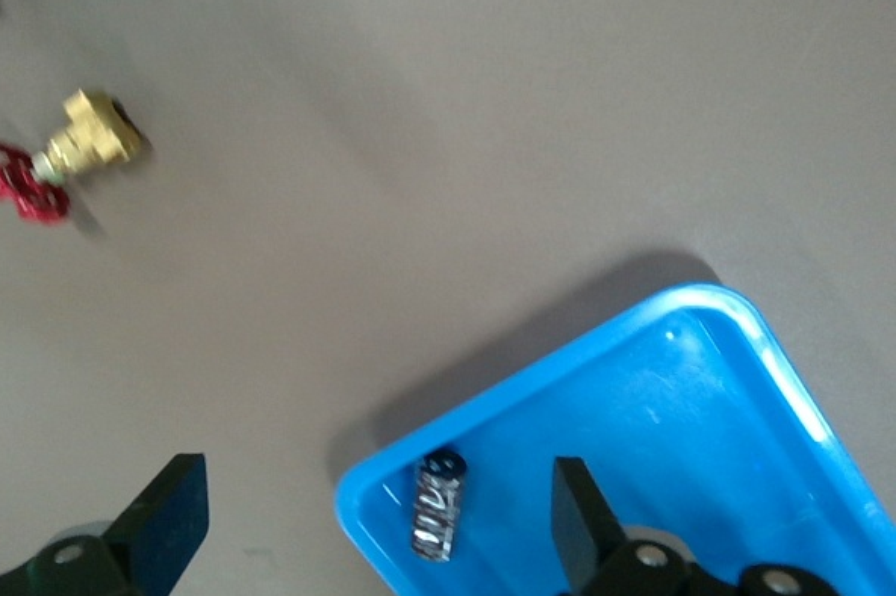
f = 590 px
Operator: What's the left-right and up-down distance between where the gripper is pointing and the red handle located at (3, 162), in mm? Roughly is fine. Tell me briefly.
Robot: About 212 millimeters left and 105 millimeters up.
Operator: How far must the arm move sideways so the gripper is aligned with the electrolytic capacitor located at (439, 483), in mm? Roughly is fine. Answer in a sentence.
Robot: That's 23 millimeters right.
Operator: Distance the end effector must still advance to come level with the electrolytic capacitor located at (439, 483), in mm? Roughly is fine. Tell me briefly.
Robot: Roughly 166 millimeters ahead of the tips.
Operator: how far in front of the tool tip is the red handle located at (3, 162), along the approach
(Unit: mm) Roughly is fine. Tell me briefly.
Robot: Around 158 millimeters to go.
